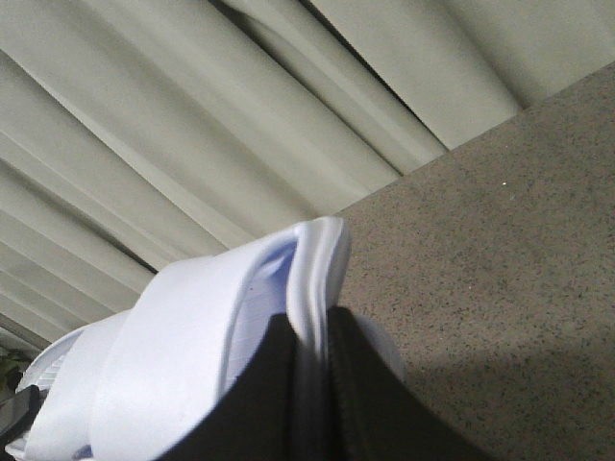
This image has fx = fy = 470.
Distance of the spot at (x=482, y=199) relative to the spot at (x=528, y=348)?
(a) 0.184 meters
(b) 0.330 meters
a
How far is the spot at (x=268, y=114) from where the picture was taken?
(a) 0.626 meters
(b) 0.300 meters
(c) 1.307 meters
a
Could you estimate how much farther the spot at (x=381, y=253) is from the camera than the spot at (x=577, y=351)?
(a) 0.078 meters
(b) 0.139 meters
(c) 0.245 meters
c
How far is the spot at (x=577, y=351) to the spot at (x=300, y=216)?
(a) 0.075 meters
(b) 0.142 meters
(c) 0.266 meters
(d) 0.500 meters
d
